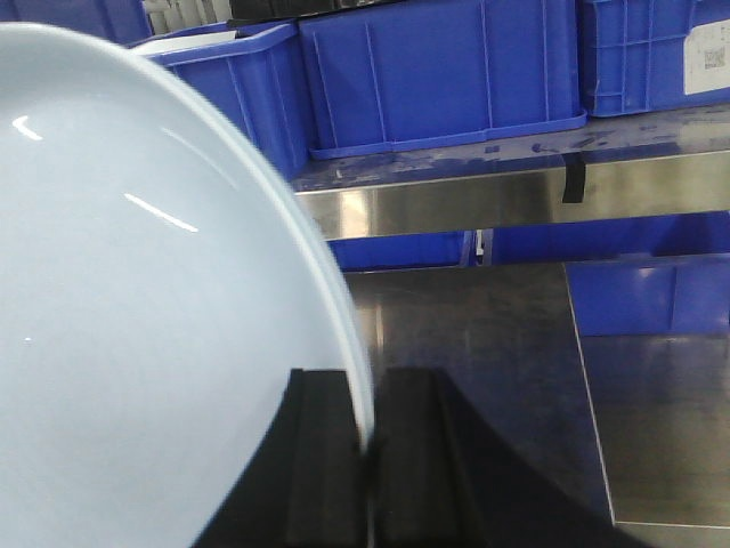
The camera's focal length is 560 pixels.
camera range to the plate seen at 149,319:
14.6 centimeters.
range to the shelf seen at 513,194:
56.1 centimeters.
